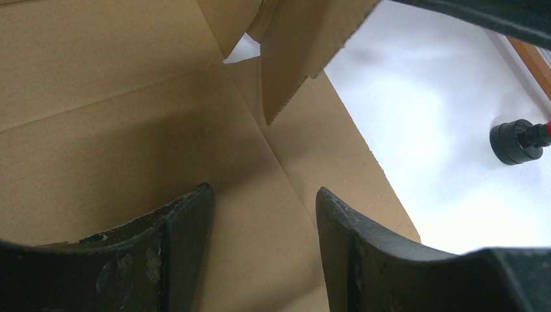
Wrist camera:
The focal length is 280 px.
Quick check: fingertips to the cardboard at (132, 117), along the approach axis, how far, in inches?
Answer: around 1 in
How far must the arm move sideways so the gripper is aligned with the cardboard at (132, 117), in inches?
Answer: left by 3 in
